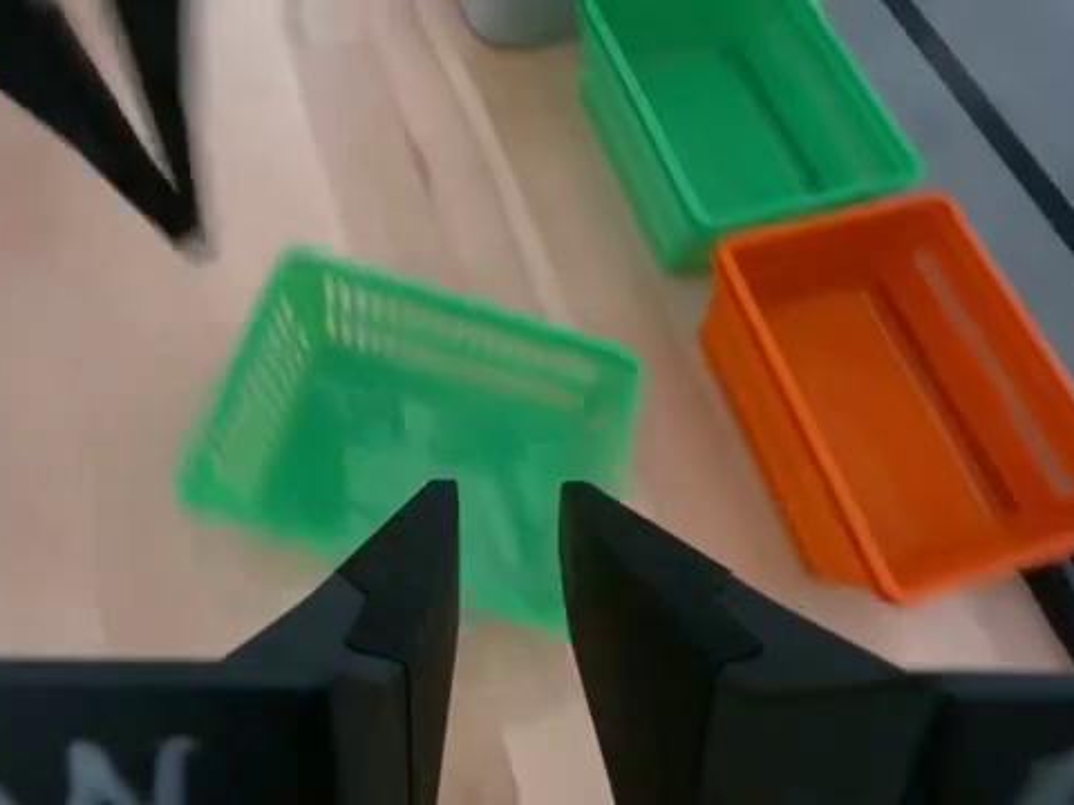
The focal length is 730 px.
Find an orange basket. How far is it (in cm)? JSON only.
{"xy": [949, 477], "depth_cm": 32.5}
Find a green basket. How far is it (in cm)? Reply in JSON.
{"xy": [750, 135], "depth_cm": 39.2}
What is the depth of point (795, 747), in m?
0.048
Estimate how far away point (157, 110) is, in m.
0.180
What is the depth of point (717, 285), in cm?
30.9
